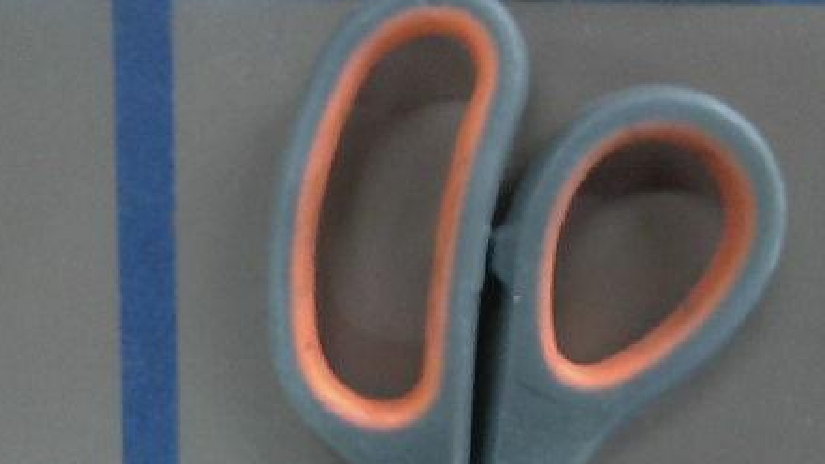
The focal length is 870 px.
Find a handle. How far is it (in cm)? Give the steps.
Pixel: (405, 442)
Opposite edges: (271, 289), (475, 316)
Span in the image = sqrt((475 - 271)^2 + (316 - 289)^2) = 206 px
True span: about 3.4 cm
Distance from the camera = focal length * true span / span in the image = 870 * 3.4 / 206 = 14.4 cm
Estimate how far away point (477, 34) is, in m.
0.13
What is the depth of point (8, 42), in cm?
14.5
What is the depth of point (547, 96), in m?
0.14
